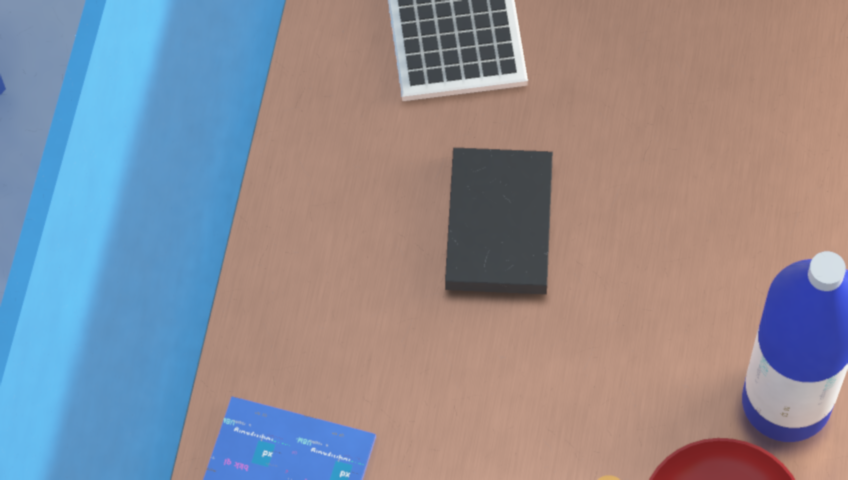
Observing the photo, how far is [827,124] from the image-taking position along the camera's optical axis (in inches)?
98.17

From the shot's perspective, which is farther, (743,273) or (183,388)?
(183,388)

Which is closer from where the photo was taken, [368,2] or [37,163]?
[368,2]

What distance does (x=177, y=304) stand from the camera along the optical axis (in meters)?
2.959

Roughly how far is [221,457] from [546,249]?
1.247 ft

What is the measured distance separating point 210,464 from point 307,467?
9.3 cm

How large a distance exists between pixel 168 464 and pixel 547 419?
832 millimetres

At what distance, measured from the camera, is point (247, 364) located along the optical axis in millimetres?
2397

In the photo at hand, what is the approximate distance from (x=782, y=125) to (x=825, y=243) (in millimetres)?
138

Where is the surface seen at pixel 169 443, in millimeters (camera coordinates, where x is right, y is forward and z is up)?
(-317, 3048, -254)

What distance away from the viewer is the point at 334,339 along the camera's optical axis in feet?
7.893

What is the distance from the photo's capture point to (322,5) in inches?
101.04

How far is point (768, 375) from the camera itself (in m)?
2.236

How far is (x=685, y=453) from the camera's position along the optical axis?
90.94 inches

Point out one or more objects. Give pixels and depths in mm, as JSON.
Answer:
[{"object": "bottle", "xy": [799, 350], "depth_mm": 2149}]

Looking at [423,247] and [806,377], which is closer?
[806,377]

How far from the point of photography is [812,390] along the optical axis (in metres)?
2.227

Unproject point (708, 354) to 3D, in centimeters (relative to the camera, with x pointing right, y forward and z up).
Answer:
(27.8, 239.0, -11.2)
